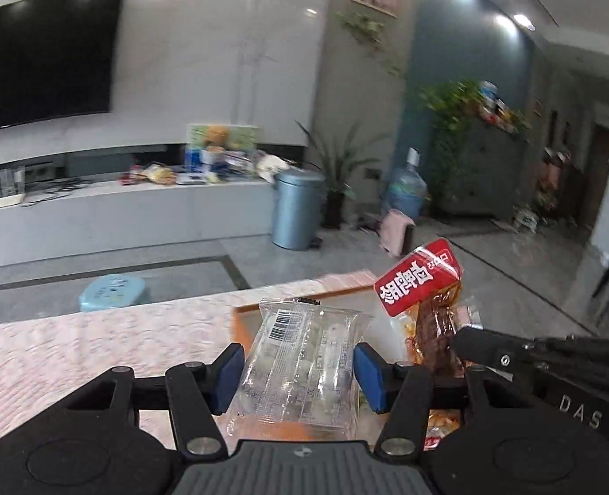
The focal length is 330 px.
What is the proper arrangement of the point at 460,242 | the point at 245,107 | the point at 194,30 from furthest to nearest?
1. the point at 460,242
2. the point at 245,107
3. the point at 194,30

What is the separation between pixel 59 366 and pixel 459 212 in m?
2.863

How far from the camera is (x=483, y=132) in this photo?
2.385 meters

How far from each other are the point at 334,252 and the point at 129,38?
1611 millimetres

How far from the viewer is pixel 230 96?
169.0 centimetres

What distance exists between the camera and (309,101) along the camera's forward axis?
192.8 cm

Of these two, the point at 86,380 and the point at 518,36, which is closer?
the point at 86,380

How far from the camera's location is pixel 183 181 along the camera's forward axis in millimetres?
1585

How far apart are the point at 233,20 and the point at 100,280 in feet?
4.908

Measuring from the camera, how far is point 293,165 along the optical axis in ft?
6.495

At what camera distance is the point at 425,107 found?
2.338m

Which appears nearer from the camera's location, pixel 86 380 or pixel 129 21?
pixel 86 380

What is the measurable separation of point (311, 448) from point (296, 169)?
5.641 feet

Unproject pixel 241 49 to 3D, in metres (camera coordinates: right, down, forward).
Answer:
(-0.348, -1.112, 1.591)

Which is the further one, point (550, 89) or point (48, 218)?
point (550, 89)

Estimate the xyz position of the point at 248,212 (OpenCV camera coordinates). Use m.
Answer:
(-0.299, -0.191, 1.746)

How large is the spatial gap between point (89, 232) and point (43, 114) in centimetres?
66.7

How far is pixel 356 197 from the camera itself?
242.0cm

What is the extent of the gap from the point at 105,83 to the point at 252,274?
47.08 inches

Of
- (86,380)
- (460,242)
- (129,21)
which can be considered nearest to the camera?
(86,380)

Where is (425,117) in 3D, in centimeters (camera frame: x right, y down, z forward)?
(97.3, -106.7, 240.6)

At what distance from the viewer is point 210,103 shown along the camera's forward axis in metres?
1.654

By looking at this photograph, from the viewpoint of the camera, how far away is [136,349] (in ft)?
1.306
